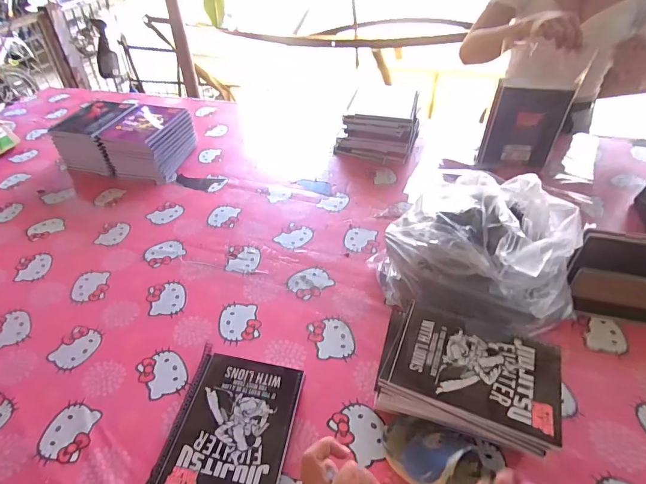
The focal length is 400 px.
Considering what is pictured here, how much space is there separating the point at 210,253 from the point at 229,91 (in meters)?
1.458

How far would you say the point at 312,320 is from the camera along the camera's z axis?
699 mm

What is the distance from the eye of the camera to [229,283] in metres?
0.767

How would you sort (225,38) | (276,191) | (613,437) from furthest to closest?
(225,38)
(276,191)
(613,437)

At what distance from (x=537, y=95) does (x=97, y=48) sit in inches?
73.33

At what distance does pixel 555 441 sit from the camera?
0.468 metres

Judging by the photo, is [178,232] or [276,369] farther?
[178,232]

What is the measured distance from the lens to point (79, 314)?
2.305 feet

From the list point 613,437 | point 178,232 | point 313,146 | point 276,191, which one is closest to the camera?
point 613,437

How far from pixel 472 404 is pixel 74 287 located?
28.68 inches

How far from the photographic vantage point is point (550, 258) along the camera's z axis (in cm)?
58.2

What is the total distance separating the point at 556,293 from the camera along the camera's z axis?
2.156 ft

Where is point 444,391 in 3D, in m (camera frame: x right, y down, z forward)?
(0.152, 0.189, 0.515)

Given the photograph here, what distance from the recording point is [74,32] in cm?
169.1

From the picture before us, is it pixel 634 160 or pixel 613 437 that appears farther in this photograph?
pixel 634 160

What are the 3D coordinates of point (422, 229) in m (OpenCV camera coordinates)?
(0.165, -0.021, 0.679)

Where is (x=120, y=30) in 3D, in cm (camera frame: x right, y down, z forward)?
(-102.6, -106.8, 194.9)

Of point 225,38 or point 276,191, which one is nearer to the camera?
point 276,191

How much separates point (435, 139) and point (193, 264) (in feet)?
4.637

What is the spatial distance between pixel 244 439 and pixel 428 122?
165.3cm

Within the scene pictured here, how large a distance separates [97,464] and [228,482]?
19.1 centimetres

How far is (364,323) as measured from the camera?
69.4 cm

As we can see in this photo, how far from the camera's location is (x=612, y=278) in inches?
28.56
